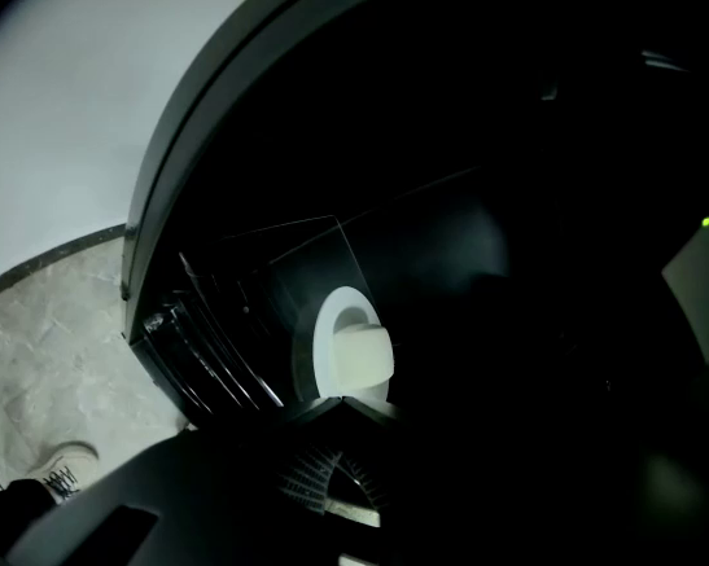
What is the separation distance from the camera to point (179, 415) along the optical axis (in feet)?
1.286

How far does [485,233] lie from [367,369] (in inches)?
10.98

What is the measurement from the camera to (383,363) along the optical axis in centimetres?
17.9

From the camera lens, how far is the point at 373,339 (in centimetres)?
17.7

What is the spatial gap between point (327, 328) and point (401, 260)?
0.226m

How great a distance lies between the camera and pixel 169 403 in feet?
1.241

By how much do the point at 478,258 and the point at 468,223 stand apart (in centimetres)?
6.0

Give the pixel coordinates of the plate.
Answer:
(325, 338)

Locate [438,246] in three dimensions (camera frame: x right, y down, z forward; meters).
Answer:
(0.140, -0.061, 0.315)

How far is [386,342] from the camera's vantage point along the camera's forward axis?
0.622ft

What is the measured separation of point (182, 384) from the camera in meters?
0.384

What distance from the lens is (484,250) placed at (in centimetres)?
29.3

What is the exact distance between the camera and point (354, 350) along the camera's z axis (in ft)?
0.548

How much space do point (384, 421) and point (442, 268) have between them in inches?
11.79

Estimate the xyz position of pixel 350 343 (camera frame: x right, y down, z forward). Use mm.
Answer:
(-3, 54, 168)
